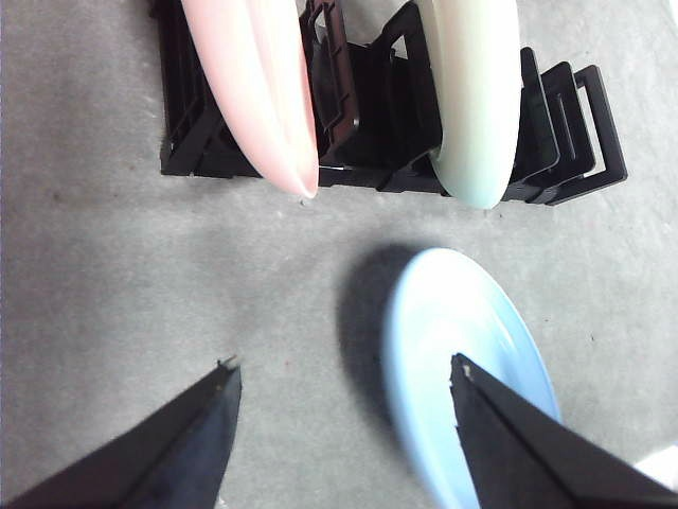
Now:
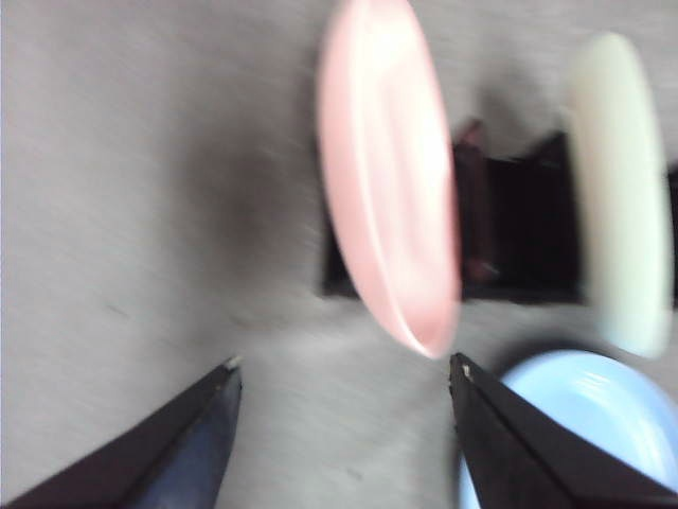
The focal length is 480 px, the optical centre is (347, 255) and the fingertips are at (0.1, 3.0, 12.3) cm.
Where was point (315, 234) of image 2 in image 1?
[152, 103]
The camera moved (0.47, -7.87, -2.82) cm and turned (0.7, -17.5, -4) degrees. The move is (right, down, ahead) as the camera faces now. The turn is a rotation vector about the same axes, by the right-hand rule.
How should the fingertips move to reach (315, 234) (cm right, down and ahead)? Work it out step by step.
Same point in image 1: (152, 103)
Lens distortion: small
Without the rotation = (152, 103) rotated by (-0.7, 17.5, 4) degrees = (318, 112)
Shift in y = 112 - 234 = -122 px
Pixels from centre = 112 - 255 = -143 px
Depth = (focal length · move down - pixels from centre · move ahead) / shift = (480 · (-7.87) - (-143) · (-2.82)) / (-122) = (-3777.6 - 403.26) / (-122) = -4180.86 / (-122) = 34.3 cm
Right of the camera = (x - centre x) · depth / focal length = (315 - 347) · 34.3 / 480 = -2.3 cm
Down from the camera = (y - centre y) · depth / focal length = (234 - 255) · 34.3 / 480 = -1.5 cm
From the fingertips = (right, down, depth) - fingertips = (-2.3, -1.5, 34.3) - (0.1, 3.0, 12.3) = (-2.4, -4.5, 22.0) cm
Would closing now pinch that exact spot? no
